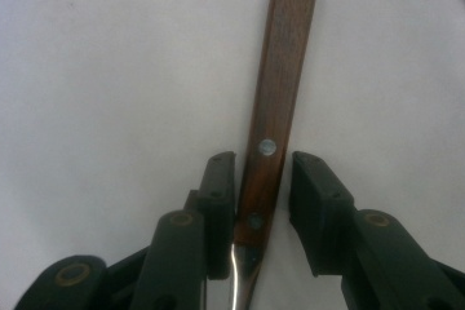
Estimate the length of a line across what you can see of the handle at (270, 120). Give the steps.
Physical size: about 1.2 cm
Endpoints: (252, 117), (290, 125)
Size in the image = sqrt((290 - 252)^2 + (125 - 117)^2) = 39 px
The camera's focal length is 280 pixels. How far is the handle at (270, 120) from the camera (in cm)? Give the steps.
Distance from the camera = focal length * physical size / size in the image = 280 * 1.2 / 39 = 8.6 cm
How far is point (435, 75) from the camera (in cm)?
10.9
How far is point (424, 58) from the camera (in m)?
0.11
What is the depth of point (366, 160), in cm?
11.0
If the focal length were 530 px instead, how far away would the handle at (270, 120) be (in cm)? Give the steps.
Distance from the camera = focal length * physical size / size in the image = 530 * 1.2 / 39 = 16.3 cm
